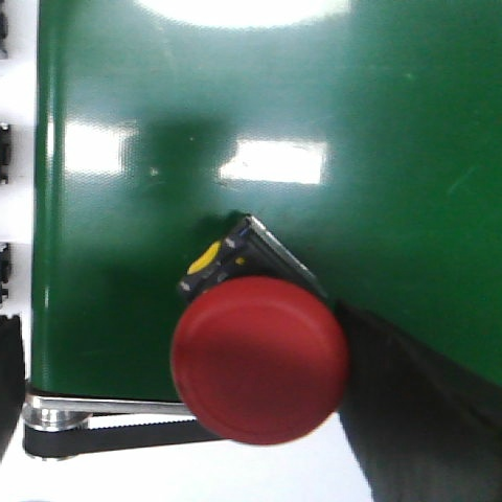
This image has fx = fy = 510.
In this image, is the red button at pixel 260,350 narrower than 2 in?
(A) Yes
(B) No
A
